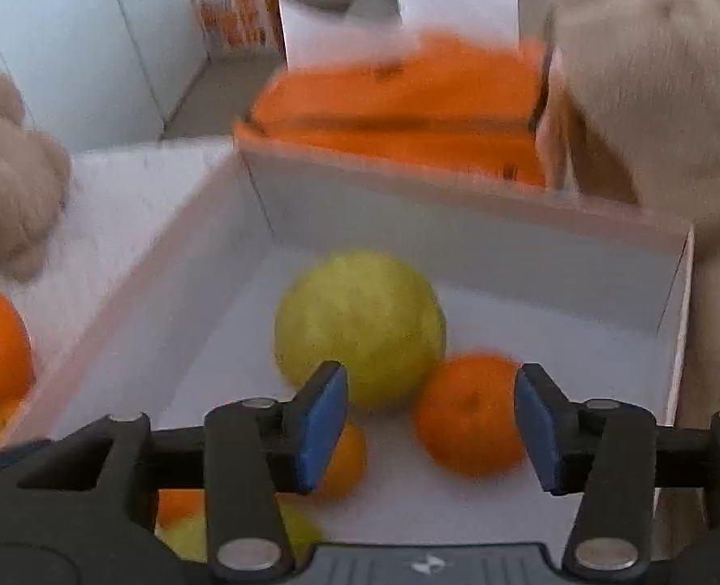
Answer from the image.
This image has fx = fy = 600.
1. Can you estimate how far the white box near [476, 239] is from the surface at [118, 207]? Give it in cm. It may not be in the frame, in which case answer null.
23.5 centimeters
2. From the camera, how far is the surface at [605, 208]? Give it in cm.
19.4 centimeters
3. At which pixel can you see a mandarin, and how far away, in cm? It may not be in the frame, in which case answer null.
[470, 411], 19.3 centimeters
